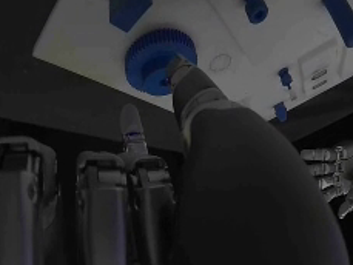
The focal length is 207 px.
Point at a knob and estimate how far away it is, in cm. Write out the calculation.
Pixel: (160, 57)
Opposite edges: (135, 86), (183, 32)
Size in pixels = √((183 − 135)² + (86 − 32)²) = 72 px
Actual size ≈ 5.2 cm
Depth = focal length × actual size / size in pixels = 207 × 5.2 / 72 = 15.0 cm
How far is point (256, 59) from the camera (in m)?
0.184
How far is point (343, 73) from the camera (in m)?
0.271
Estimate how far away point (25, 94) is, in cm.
16.6
